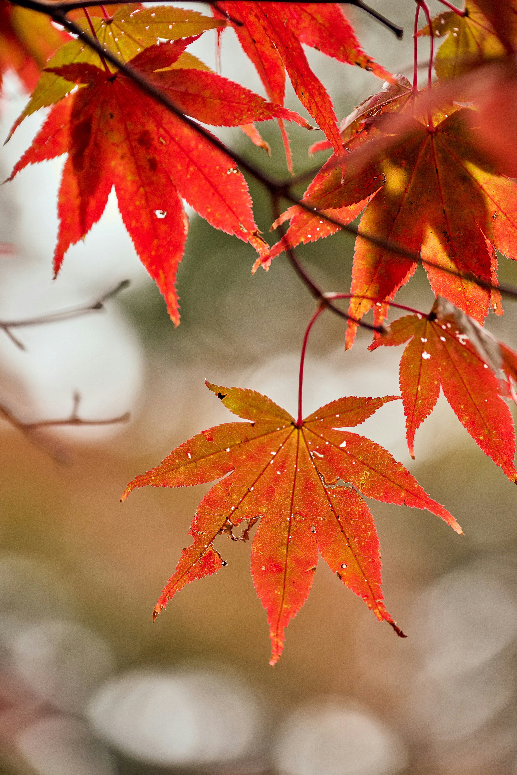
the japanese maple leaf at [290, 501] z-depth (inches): 5.1
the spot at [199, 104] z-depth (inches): 4.3
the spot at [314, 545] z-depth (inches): 5.0
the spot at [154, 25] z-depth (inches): 4.3
